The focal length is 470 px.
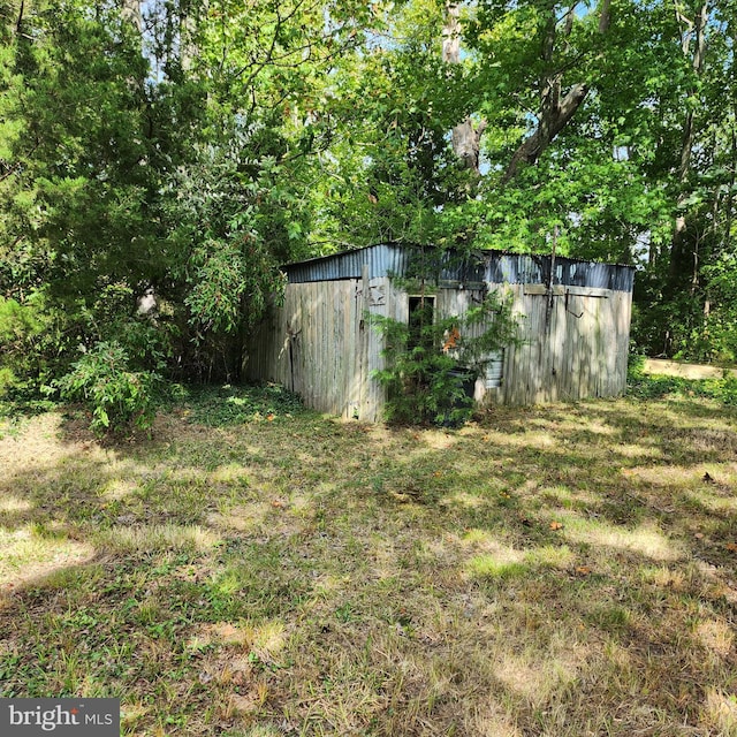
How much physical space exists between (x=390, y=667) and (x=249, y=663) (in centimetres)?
64

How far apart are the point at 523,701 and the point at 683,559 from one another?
188 centimetres

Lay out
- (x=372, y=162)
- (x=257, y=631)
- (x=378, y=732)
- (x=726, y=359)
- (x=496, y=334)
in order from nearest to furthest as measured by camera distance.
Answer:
(x=378, y=732) < (x=257, y=631) < (x=496, y=334) < (x=726, y=359) < (x=372, y=162)

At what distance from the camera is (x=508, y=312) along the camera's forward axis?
695 cm

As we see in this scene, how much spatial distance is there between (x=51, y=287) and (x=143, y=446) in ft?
7.18

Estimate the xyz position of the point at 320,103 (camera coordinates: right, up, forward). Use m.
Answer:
(-0.99, 5.52, 9.72)

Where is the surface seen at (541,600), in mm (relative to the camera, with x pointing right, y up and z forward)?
(965, -1292, 2602)

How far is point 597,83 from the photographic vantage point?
420 inches

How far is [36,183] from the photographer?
4.97m

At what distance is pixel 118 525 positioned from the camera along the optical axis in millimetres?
3404

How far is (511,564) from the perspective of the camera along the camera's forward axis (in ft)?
9.71

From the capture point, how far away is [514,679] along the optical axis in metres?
2.02

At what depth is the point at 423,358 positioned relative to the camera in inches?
250

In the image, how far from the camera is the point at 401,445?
563cm

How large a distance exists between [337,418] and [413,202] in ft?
10.6

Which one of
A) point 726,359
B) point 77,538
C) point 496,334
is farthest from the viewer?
point 726,359

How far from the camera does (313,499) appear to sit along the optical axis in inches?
157

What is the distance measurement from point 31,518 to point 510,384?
6539 millimetres

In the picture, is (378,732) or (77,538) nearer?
(378,732)

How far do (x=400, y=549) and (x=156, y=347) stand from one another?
5.54 metres

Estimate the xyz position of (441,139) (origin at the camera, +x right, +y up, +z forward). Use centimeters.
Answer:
(247, 771, 1575)

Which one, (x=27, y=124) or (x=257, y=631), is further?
(x=27, y=124)

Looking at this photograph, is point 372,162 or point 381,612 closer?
point 381,612
